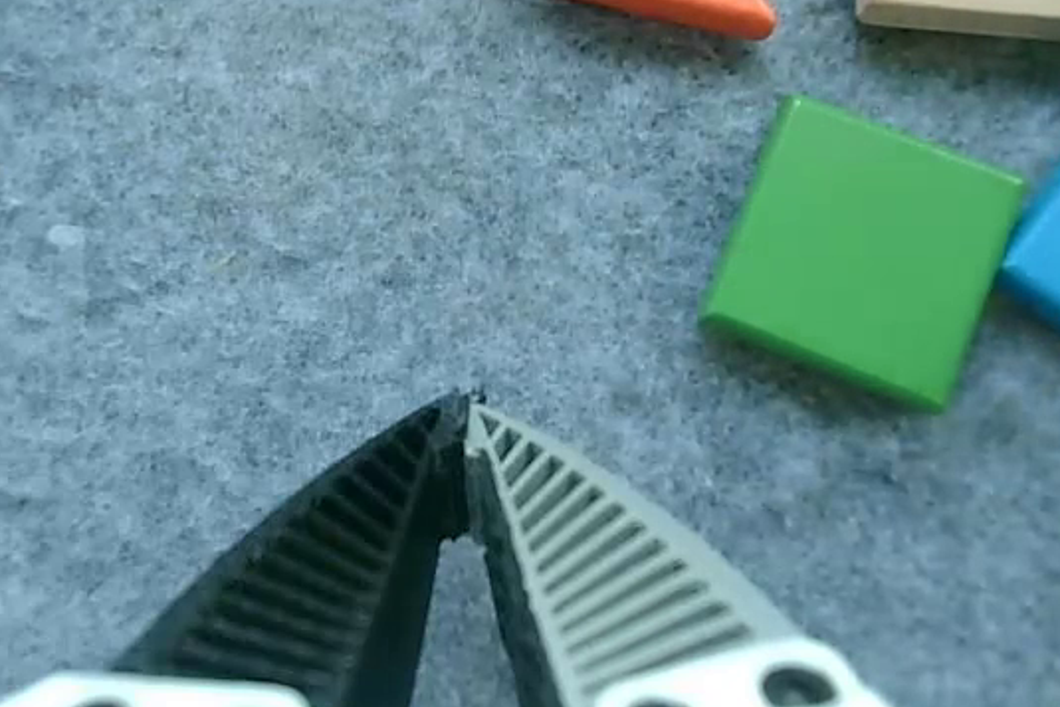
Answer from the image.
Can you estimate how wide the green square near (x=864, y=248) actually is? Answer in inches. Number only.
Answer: 1.3
